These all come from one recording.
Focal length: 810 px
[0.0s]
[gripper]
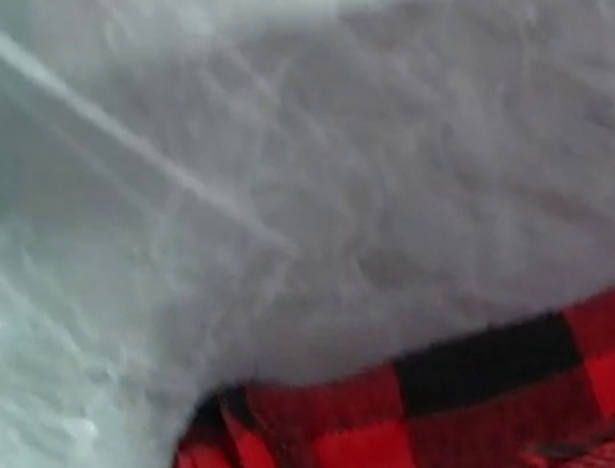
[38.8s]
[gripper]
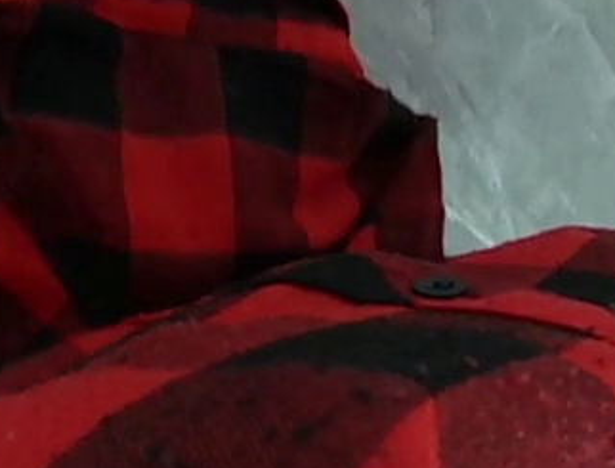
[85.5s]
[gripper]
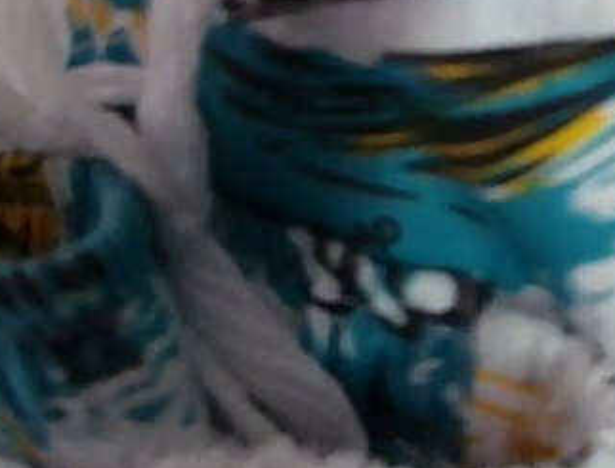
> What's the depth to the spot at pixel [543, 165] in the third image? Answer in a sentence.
Looking through the camera, the spot at pixel [543, 165] in the third image is about 0.061 m away.
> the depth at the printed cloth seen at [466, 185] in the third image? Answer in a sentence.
The range from the camera to the printed cloth seen at [466, 185] in the third image is 0.064 m.
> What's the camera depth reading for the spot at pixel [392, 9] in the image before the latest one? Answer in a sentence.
Looking through the camera, the spot at pixel [392, 9] in the image before the latest one is about 0.363 m away.
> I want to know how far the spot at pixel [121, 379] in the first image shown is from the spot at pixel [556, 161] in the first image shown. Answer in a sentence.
Between the spot at pixel [121, 379] in the first image shown and the spot at pixel [556, 161] in the first image shown, the distance is 0.120 m.
